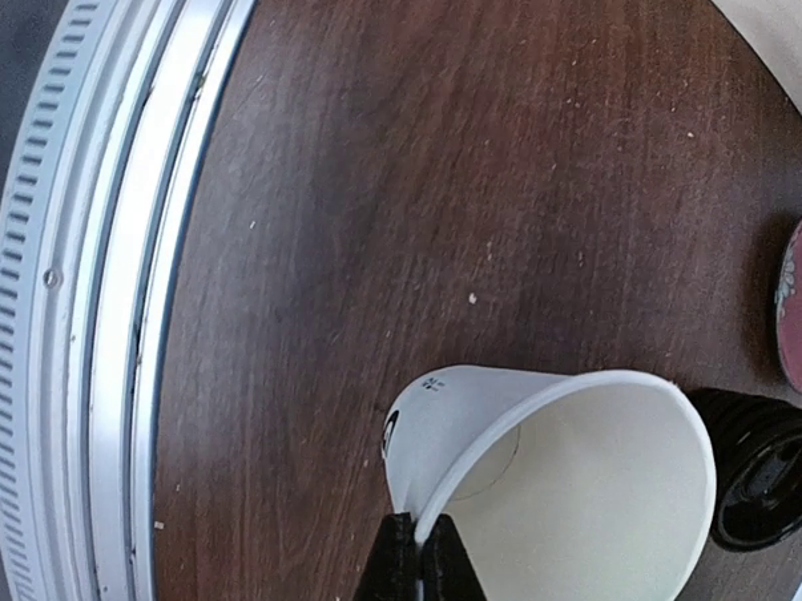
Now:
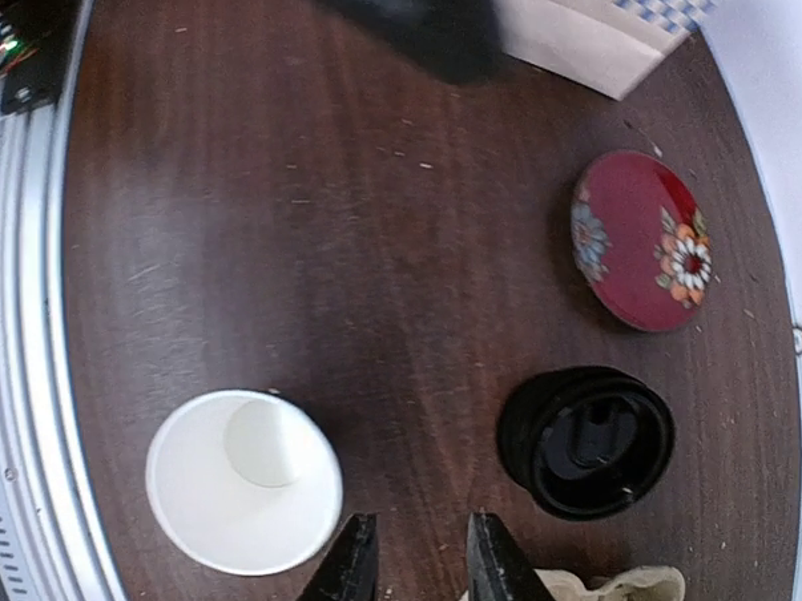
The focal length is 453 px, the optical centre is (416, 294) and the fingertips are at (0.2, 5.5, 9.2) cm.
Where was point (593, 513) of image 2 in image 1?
[743, 546]
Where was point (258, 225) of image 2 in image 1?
[523, 104]
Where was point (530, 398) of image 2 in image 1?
[712, 412]
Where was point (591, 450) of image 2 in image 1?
[761, 483]
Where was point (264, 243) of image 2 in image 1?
[523, 127]
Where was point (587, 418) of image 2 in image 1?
[777, 453]
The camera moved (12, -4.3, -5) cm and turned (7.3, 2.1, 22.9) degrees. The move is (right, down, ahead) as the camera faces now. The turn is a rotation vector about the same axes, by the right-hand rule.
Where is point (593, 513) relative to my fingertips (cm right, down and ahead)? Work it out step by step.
Match in image 1: (743, 546)
Lens distortion: too large to triangulate
Depth ≈ 22.7 cm
Right of the camera ≈ 10.3 cm
Down from the camera ≈ 12.7 cm
Offset = (right, down, depth) - fingertips = (10.3, 12.7, 22.7) - (0.2, 5.5, 9.2) = (10.1, 7.2, 13.5) cm
If I closed now, would that point be between the fingertips? no
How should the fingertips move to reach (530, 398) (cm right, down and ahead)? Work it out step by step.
Match in image 1: (712, 412)
Lens distortion: too large to triangulate
Depth ≈ 26.4 cm
Right of the camera ≈ 6.9 cm
Down from the camera ≈ 6.3 cm
Offset = (right, down, depth) - fingertips = (6.9, 6.3, 26.4) - (0.2, 5.5, 9.2) = (6.7, 0.8, 17.2) cm
If I closed now, would that point be between the fingertips? no
